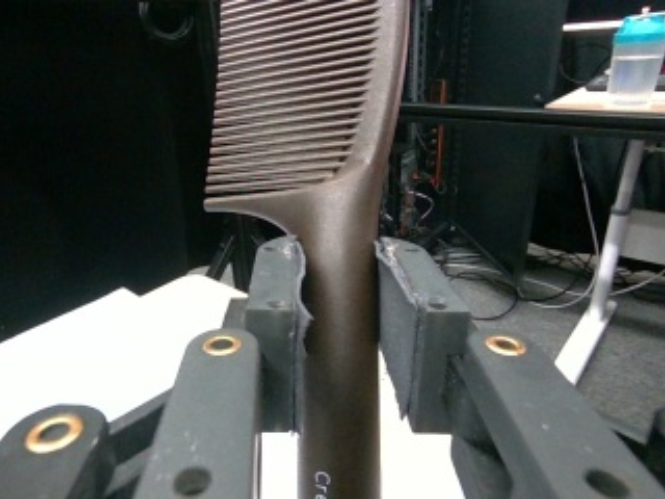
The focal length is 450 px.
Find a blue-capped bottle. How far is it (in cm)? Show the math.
Position in the image: (636, 55)
Edge pixels: (614, 47), (661, 62)
Span in pixels = sqrt((661 - 614)^2 + (62 - 47)^2) = 49 px
Real span: about 8.5 cm
Distance = focal length * real span / span in pixels = 450 * 8.5 / 49 = 78.1 cm
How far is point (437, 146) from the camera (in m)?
1.776
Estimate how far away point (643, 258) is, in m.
1.270
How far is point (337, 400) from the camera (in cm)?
9.1
